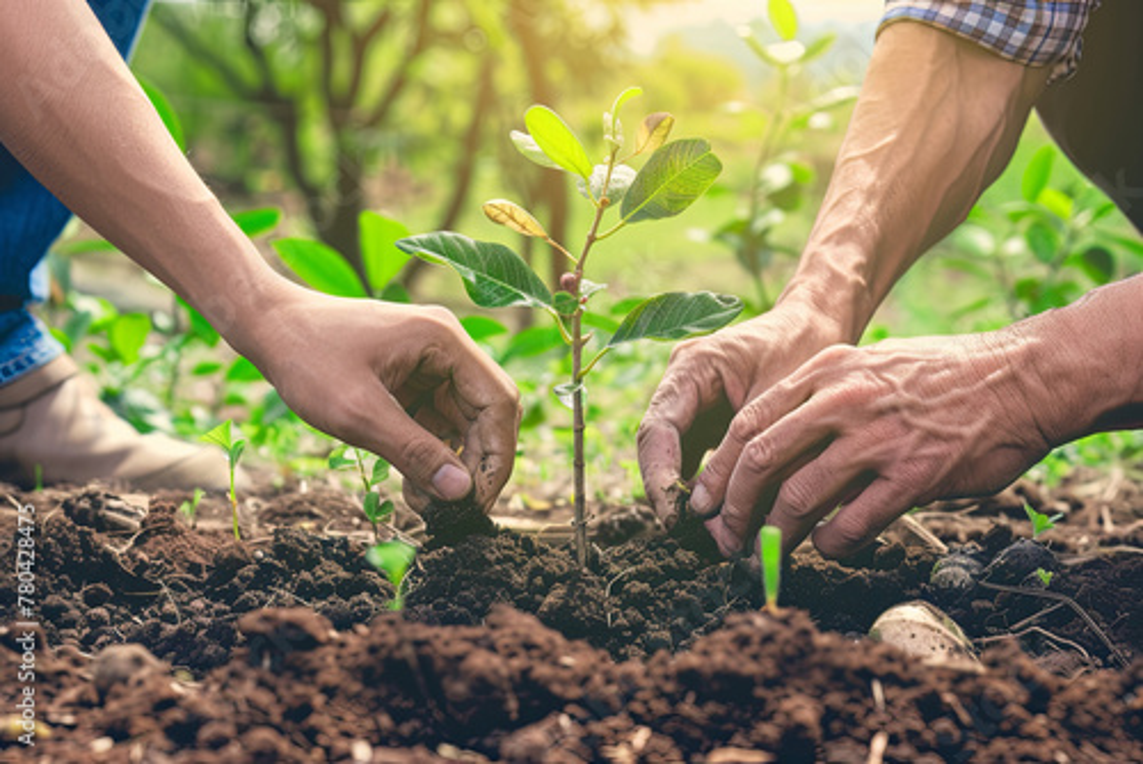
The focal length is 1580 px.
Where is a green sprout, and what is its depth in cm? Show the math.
Position in the image: (572, 293)
Edge pixels: (581, 563), (622, 92)
Span in pixels = sqrt((622 - 581)^2 + (563 - 92)^2) = 473 px
Actual span: about 21.6 cm
Depth = focal length * actual span / span in pixels = 1580 * 21.6 / 473 = 72.2 cm
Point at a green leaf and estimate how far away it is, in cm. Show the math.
Position in the image: (483, 268)
Edge pixels: (403, 239), (549, 300)
Span in pixels = sqrt((549 - 403)^2 + (300 - 239)^2) = 158 px
Actual span: about 7.3 cm
Depth = focal length * actual span / span in pixels = 1580 * 7.3 / 158 = 73.0 cm
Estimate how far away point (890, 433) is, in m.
0.729
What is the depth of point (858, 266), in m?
0.874
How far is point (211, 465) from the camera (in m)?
0.996
